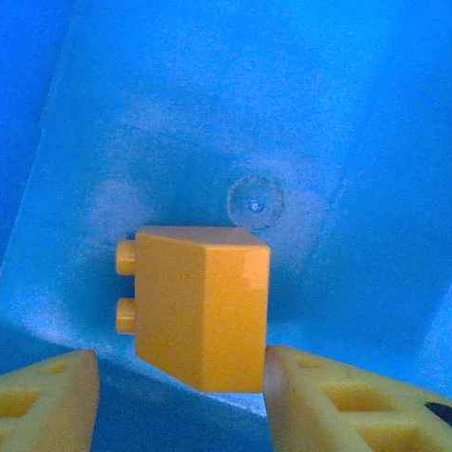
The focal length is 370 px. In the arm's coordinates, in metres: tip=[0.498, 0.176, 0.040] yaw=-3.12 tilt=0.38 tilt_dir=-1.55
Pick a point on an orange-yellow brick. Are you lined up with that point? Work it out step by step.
Orange-yellow brick: at (200, 305)
Going straight down, the gripper lands at: (181, 365)
Gap right in the picture ≈ 0.003 m
Gap up in the picture ≈ 0.019 m
Picture right, in the arm's axes = (cos(yaw), sin(yaw)) = (cos(-3.12), sin(-3.12)) = (-1.000, -0.022)
Picture up, in the arm's axes = (-sin(yaw), cos(yaw)) = (0.022, -1.000)
Move = gap right · picture right + gap up · picture up = 0.003 · (-1.000, -0.022) + 0.019 · (0.022, -1.000) = (-0.003, -0.019) m
Target = tip + move = (0.498, 0.176) + (-0.003, -0.019) = (0.495, 0.157) m
Distance to move = √((-0.003)² + (-0.019)²) = 0.019 m
Lined up (within 0.02 m)? 0.019 < 0.02, so yes
